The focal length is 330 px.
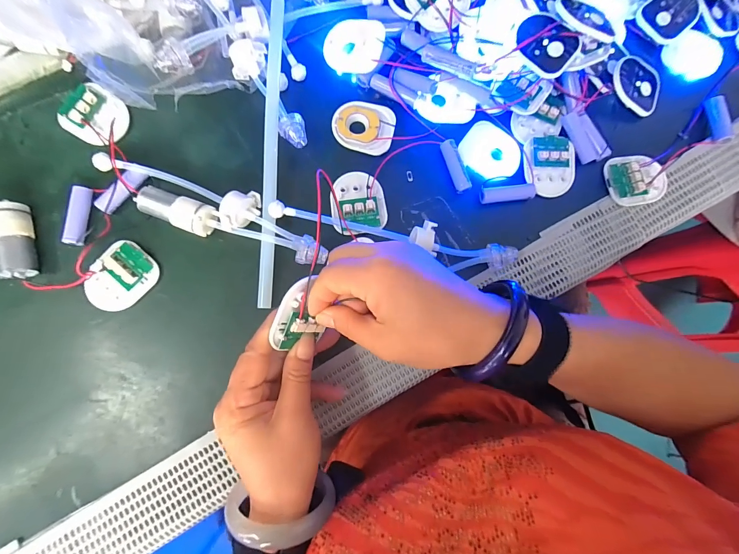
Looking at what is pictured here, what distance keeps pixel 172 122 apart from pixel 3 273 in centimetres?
18.7

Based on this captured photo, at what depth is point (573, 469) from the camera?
19.1cm

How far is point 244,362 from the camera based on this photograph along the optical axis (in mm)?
221

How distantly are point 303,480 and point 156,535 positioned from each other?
147 mm

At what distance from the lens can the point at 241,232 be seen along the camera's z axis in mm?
282

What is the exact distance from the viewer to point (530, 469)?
0.669 feet

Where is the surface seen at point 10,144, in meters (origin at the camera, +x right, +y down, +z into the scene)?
(-0.326, -0.120, 0.302)

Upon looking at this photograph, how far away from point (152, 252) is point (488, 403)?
37.7 cm

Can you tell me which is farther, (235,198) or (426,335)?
(235,198)

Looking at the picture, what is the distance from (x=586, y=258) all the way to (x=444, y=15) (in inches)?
10.12

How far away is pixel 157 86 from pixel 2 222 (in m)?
0.17

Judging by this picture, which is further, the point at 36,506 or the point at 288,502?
the point at 36,506

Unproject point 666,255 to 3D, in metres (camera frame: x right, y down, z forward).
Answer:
(0.682, -0.049, 0.764)

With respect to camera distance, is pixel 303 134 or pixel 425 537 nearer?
pixel 425 537

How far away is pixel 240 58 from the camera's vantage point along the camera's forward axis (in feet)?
0.96

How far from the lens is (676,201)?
325 millimetres

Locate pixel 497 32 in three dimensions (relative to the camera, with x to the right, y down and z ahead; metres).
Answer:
(0.115, -0.219, 0.298)

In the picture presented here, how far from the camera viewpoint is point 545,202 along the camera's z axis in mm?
319

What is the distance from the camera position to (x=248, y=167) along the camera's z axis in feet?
1.01

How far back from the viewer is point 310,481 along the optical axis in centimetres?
22.1

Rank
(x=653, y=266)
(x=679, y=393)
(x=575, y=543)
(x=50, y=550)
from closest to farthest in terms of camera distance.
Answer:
1. (x=575, y=543)
2. (x=679, y=393)
3. (x=50, y=550)
4. (x=653, y=266)

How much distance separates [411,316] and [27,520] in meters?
0.34

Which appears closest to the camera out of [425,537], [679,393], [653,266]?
[425,537]
